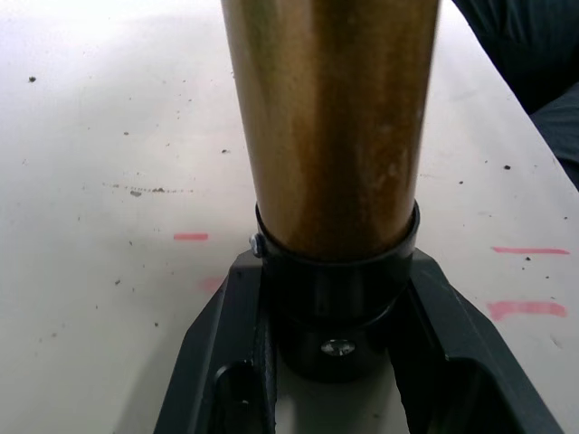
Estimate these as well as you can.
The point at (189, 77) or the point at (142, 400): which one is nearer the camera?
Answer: The point at (142, 400)
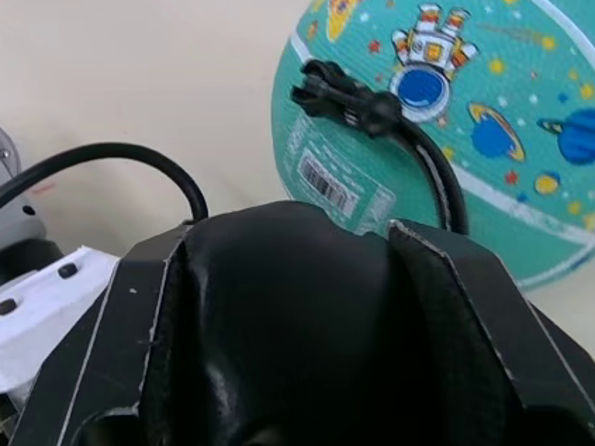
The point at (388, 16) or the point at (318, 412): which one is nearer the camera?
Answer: The point at (318, 412)
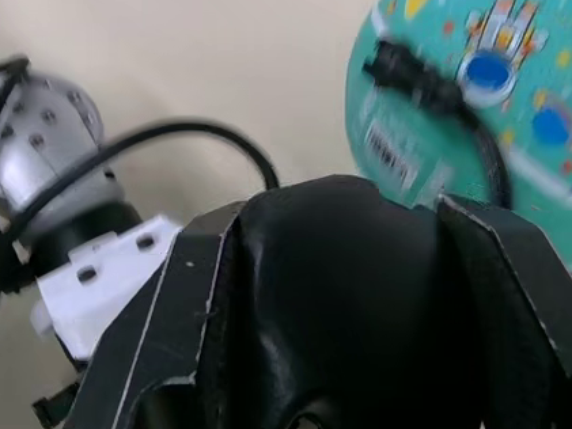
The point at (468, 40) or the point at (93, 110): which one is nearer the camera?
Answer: The point at (468, 40)
